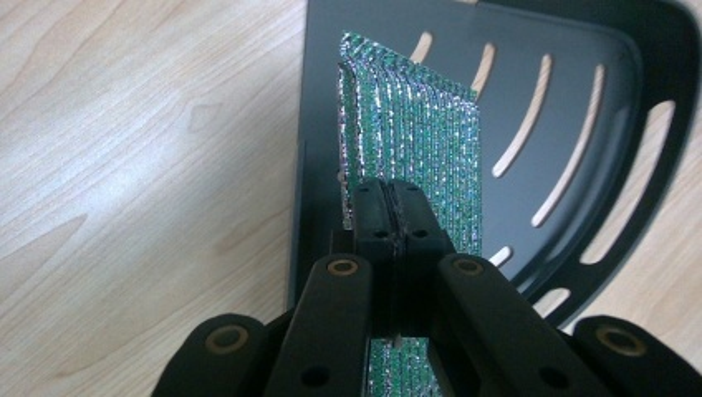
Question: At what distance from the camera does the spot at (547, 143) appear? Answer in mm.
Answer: Approximately 224 millimeters.

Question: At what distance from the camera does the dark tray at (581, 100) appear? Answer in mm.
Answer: Approximately 230 millimeters.

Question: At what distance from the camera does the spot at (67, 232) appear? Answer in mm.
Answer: Approximately 170 millimeters.

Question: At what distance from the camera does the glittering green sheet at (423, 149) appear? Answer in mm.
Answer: Approximately 156 millimeters.

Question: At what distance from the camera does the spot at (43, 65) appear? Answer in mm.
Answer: Approximately 170 millimeters.

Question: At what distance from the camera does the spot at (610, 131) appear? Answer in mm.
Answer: Approximately 233 millimeters.

